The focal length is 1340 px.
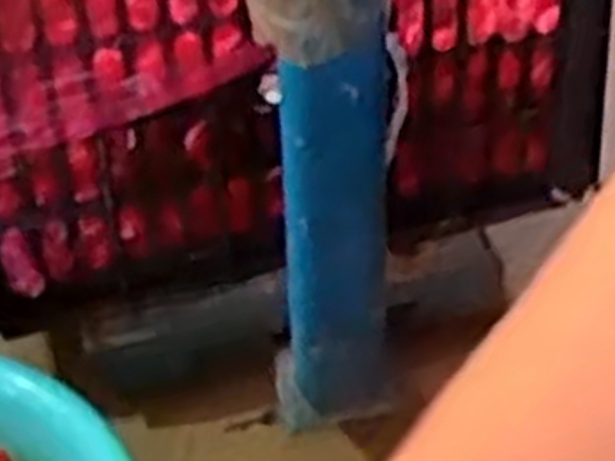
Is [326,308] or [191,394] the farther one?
[191,394]

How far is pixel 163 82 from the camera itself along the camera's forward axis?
0.847 meters

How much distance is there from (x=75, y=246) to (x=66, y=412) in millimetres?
160

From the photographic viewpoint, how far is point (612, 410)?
1.017 feet

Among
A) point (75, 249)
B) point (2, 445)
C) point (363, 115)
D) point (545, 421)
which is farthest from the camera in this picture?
point (75, 249)

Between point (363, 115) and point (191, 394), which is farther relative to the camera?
point (191, 394)

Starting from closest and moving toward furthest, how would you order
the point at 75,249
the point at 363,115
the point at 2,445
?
the point at 363,115
the point at 2,445
the point at 75,249

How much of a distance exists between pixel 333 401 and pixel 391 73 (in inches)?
9.40

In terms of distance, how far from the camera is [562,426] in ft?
1.018

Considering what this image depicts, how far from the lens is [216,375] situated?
38.13 inches

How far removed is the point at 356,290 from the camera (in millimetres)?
839

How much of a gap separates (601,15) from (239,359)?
0.357 meters

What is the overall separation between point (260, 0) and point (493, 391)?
0.405 meters

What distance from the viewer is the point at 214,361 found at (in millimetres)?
961

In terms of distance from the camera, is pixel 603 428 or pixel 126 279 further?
pixel 126 279

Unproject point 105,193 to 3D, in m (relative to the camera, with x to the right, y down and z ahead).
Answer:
(-0.134, -0.025, 0.903)

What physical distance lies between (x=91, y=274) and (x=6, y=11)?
0.653 feet

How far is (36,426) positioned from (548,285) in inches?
21.04

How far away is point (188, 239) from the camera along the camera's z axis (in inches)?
37.77

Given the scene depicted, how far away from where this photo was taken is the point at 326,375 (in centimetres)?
86.2

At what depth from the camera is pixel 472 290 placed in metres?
0.975

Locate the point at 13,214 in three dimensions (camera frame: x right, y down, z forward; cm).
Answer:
(-19.0, -1.1, 88.6)

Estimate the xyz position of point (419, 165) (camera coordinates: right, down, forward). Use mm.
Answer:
(81, -47, 965)
